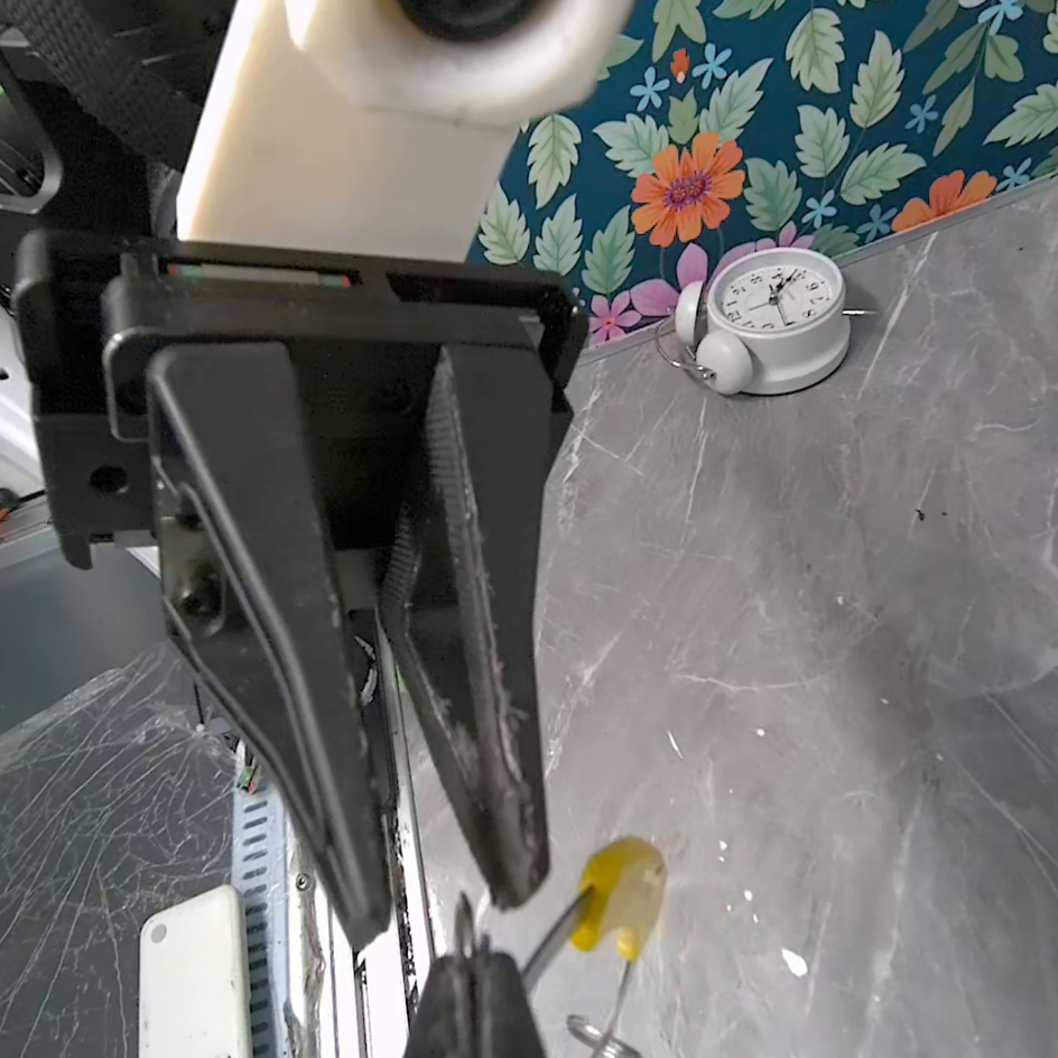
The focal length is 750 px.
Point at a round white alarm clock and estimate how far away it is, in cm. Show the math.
Location: (758, 319)
Endpoints: (738, 260), (801, 387)
Size in the image = √((801 - 738)² + (387 - 260)²) = 142 px
True size ≈ 11.9 cm
Depth = focal length · true size / size in the image = 750 · 11.9 / 142 = 62.9 cm
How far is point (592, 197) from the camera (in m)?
0.679
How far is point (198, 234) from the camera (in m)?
0.127
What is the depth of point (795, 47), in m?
0.620
